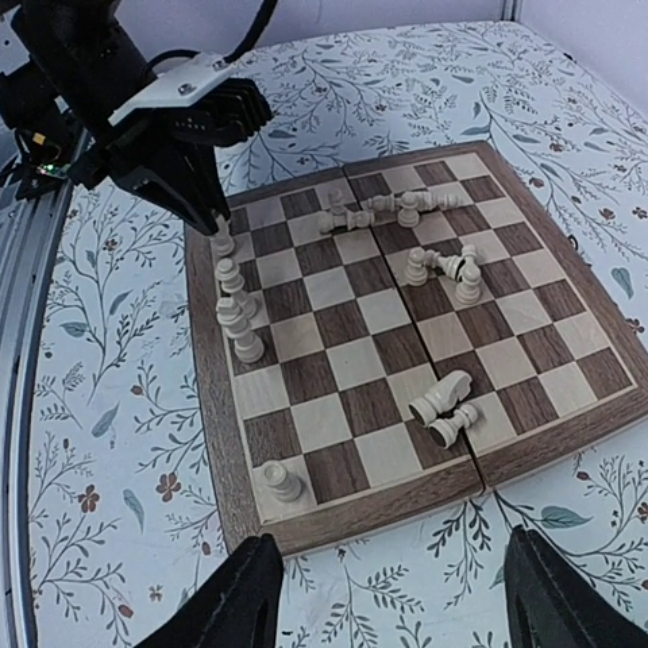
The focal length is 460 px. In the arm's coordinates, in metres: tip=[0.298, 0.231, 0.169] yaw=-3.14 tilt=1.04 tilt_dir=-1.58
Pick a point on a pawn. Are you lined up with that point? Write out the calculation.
Pawn: at (443, 428)
Spot straight below the gripper: (387, 581)
Error right in the picture ~ 0.030 m
Error up in the picture ~ 0.077 m
Picture right, in the arm's axes = (cos(yaw), sin(yaw)) = (cos(-3.14), sin(-3.14)) = (-1.000, -0.002)
Picture up, in the arm's axes = (-sin(yaw), cos(yaw)) = (0.002, -1.000)
Move = error right * picture right + error up * picture up = 0.030 * (-1.000, -0.002) + 0.077 * (0.002, -1.000) = (-0.030, -0.077) m
Goal = tip + move = (0.298, 0.231) + (-0.030, -0.077) = (0.268, 0.154) m
Distance to move = sqrt((-0.030)**2 + (-0.077)**2) = 0.083 m
Lined up (within 0.02 m)? 0.083 >= 0.02, so no
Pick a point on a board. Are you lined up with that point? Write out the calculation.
Board: at (359, 340)
Spot straight below the gripper: (387, 581)
Error right in the picture ~ -0.015 m
Error up in the picture ~ 0.142 m
Picture right, in the arm's axes = (cos(yaw), sin(yaw)) = (cos(-3.14), sin(-3.14)) = (-1.000, -0.002)
Picture up, in the arm's axes = (-sin(yaw), cos(yaw)) = (0.002, -1.000)
Move = error right * picture right + error up * picture up = -0.015 * (-1.000, -0.002) + 0.142 * (0.002, -1.000) = (0.015, -0.142) m
Goal = tip + move = (0.298, 0.231) + (0.015, -0.142) = (0.313, 0.089) m
Distance to move = sqrt(0.015**2 + (-0.142)**2) = 0.143 m
Lined up (within 0.02 m)? 0.143 >= 0.02, so no
